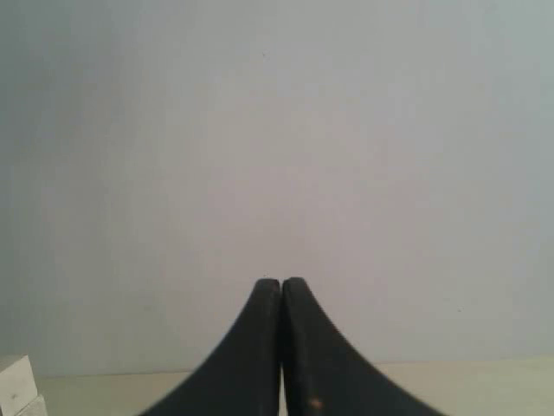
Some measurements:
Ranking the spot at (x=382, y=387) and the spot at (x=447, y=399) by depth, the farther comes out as the spot at (x=447, y=399).
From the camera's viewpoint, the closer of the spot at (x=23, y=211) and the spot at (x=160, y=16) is the spot at (x=160, y=16).
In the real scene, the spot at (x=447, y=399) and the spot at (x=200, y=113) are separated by 542 mm, point to point.
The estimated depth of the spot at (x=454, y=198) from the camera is 642 mm.
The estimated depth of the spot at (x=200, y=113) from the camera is 654 mm.
